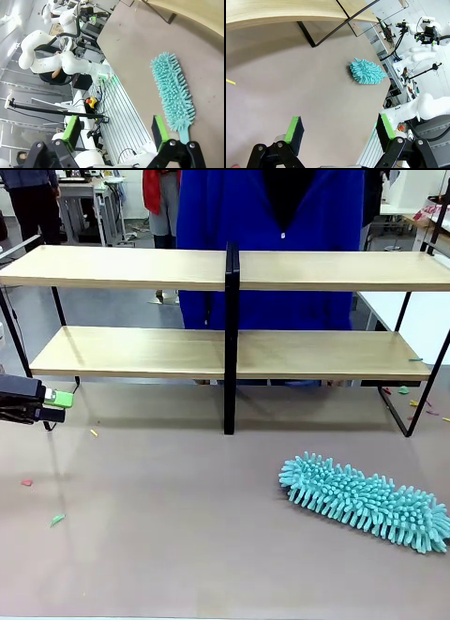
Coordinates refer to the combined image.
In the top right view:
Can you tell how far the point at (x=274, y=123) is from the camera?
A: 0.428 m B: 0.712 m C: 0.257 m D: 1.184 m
C
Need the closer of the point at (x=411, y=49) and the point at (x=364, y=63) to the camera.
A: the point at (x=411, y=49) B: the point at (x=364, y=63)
B
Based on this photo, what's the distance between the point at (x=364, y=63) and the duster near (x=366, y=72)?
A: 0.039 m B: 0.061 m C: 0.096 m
A
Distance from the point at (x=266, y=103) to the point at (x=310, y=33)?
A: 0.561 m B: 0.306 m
B
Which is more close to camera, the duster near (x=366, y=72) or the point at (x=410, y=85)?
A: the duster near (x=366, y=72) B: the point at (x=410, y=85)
A
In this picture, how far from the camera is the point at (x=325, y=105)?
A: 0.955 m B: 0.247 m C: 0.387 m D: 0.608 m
C
